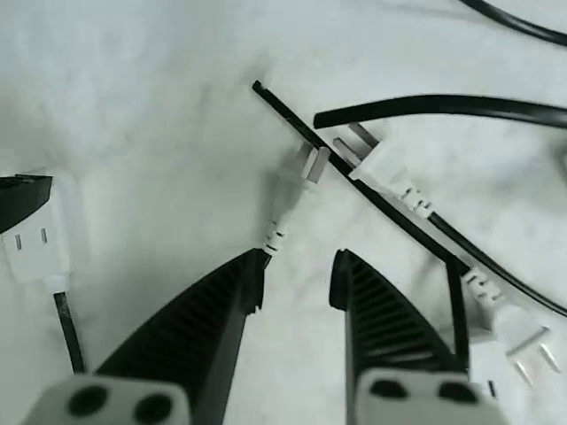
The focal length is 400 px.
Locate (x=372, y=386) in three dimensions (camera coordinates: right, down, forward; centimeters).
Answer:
(1.6, 3.4, 7.8)

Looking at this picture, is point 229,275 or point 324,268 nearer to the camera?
point 229,275

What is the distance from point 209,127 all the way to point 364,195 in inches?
3.13

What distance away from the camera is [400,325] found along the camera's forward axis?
0.323 ft

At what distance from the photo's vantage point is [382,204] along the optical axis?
0.589ft

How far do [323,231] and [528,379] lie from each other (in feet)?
0.35

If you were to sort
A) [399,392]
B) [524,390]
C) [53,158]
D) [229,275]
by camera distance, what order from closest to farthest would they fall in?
[399,392], [229,275], [524,390], [53,158]

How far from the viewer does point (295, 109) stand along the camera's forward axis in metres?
0.19

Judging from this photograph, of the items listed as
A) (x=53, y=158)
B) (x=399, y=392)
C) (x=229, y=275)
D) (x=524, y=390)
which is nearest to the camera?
(x=399, y=392)

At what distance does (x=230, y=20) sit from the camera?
0.20m

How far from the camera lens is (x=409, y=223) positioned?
177 millimetres

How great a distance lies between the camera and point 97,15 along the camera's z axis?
0.653 feet

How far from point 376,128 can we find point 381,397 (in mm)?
134

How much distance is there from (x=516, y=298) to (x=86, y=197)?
200mm

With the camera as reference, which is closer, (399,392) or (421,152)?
(399,392)

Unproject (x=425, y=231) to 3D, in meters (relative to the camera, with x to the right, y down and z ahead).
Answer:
(0.060, 0.008, 0.179)

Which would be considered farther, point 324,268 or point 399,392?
point 324,268

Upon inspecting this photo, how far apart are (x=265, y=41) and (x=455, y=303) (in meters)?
0.15

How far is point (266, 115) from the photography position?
0.19 metres

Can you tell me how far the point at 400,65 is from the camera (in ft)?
0.62

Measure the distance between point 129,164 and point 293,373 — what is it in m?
0.12

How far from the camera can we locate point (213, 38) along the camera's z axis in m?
0.20

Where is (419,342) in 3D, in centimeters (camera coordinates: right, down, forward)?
(2.9, 3.0, 9.2)
